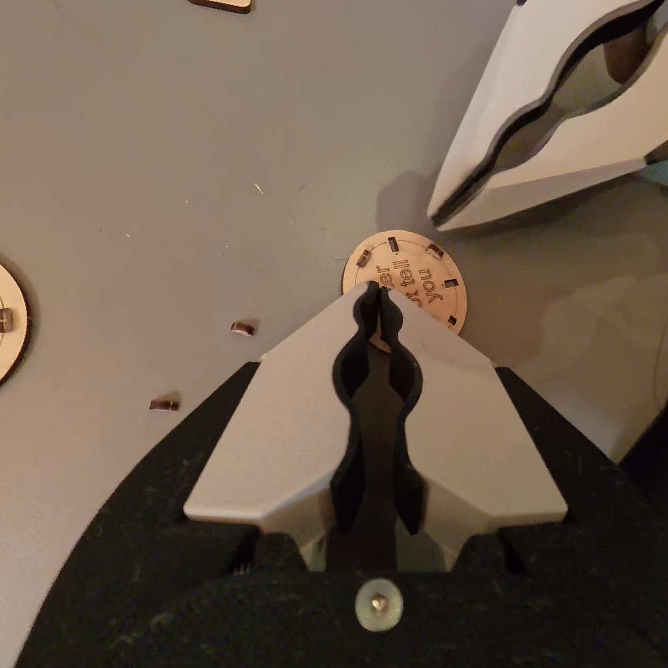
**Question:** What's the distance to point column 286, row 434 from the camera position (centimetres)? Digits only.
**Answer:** 8

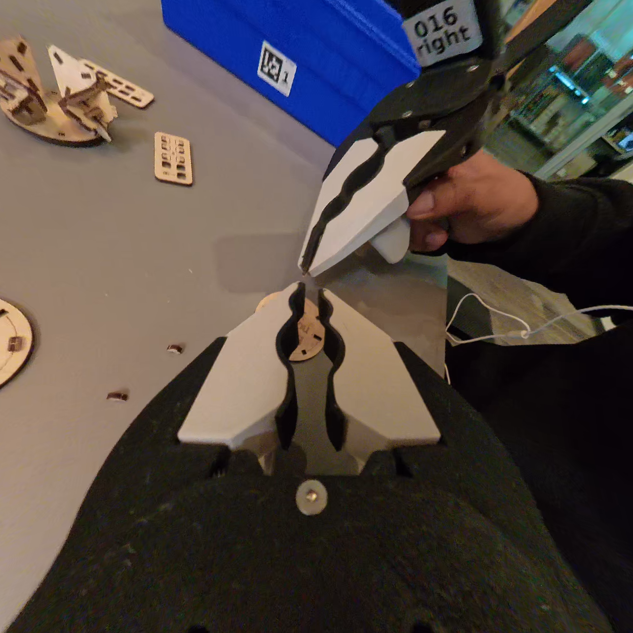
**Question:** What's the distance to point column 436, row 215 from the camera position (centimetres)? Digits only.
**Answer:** 16

